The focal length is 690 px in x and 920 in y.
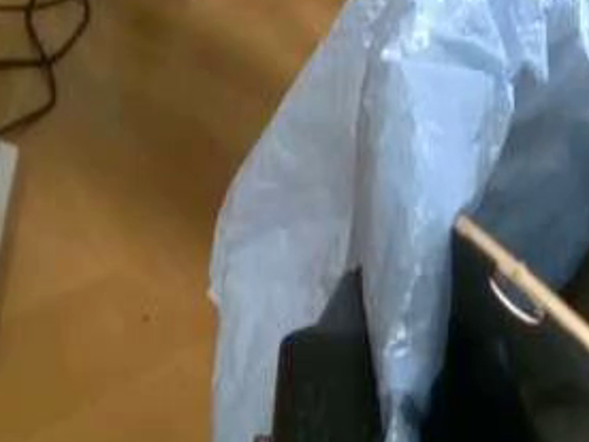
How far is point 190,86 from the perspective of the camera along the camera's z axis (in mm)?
1268

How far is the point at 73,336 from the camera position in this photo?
0.930 metres

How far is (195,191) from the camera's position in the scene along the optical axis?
1153 millimetres

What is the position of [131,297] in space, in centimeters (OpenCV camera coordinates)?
(-23.3, 8.4, 99.9)

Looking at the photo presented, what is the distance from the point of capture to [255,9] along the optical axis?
1463 mm

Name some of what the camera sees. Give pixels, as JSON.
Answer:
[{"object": "crinkled light-blue bag", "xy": [543, 35]}]

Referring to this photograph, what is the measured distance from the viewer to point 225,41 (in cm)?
137.1

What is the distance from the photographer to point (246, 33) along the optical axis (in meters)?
1.412

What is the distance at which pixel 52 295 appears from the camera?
94.8cm

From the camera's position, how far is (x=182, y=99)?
124.4 centimetres

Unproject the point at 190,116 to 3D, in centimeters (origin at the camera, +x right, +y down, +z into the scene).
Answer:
(-17.8, -13.4, 123.1)
